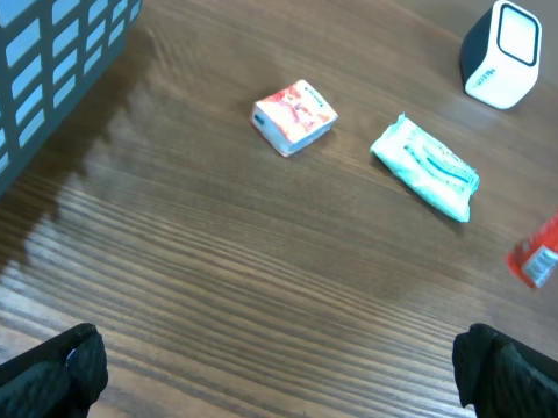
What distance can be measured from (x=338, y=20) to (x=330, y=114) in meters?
0.216

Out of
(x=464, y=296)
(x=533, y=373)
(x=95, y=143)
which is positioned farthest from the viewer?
(x=464, y=296)

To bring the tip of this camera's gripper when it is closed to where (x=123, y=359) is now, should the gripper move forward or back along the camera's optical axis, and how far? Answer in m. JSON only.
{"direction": "forward", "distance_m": 0.140}

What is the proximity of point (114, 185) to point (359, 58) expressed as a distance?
350 mm

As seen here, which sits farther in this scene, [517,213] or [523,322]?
[517,213]

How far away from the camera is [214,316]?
26.7 centimetres

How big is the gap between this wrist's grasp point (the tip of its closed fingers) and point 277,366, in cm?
18.8

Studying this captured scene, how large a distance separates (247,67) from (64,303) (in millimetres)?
284

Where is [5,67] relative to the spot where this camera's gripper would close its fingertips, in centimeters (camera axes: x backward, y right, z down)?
(-7.7, -12.5, -9.8)

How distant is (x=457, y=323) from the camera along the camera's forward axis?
341mm

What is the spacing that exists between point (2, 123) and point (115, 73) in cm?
15.8

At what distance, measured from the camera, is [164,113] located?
13.20 inches

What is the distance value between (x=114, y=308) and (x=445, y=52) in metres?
0.579

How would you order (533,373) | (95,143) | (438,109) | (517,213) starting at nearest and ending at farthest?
(533,373) → (95,143) → (517,213) → (438,109)

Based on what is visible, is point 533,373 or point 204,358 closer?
point 533,373

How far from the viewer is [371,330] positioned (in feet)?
1.004

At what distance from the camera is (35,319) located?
22.9 centimetres

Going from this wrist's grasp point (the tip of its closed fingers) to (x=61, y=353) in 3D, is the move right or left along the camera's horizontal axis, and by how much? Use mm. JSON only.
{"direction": "left", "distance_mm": 46}

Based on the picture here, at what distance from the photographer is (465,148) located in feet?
1.560

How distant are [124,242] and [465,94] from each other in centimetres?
50.2

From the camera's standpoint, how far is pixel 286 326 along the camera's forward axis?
28.3cm

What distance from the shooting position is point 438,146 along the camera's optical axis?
399mm

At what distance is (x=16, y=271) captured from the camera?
0.238 meters

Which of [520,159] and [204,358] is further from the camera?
[520,159]

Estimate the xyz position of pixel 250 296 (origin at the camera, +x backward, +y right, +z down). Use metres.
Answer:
(-0.284, -0.021, 0.066)

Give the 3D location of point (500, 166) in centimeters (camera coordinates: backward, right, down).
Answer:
(-48.4, 28.9, -5.5)

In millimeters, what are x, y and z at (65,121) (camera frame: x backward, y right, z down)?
(-298, -168, -69)
